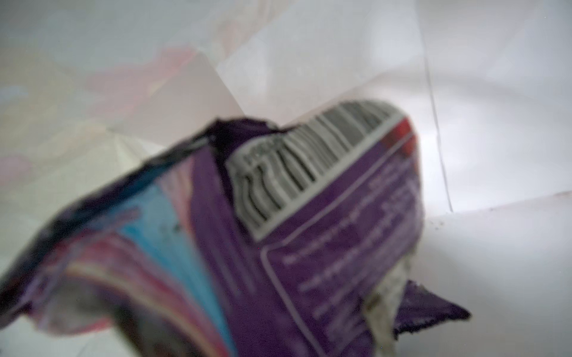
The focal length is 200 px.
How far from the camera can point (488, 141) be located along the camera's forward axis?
8.3 centimetres

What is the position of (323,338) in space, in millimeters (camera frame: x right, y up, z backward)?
(9, -40, -56)

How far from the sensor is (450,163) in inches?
3.45

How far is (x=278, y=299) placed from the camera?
5.4 cm

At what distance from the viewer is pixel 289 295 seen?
2.15 inches

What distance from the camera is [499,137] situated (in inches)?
3.23

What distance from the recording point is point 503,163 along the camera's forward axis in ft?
0.268

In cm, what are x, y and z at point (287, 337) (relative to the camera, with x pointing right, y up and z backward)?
(-0.1, -3.7, -5.3)

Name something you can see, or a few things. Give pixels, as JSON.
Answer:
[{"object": "purple crinkly plastic packet", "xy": [325, 216]}]

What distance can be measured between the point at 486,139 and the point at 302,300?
0.096 meters

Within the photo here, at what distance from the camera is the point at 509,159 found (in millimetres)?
81

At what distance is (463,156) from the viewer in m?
0.086
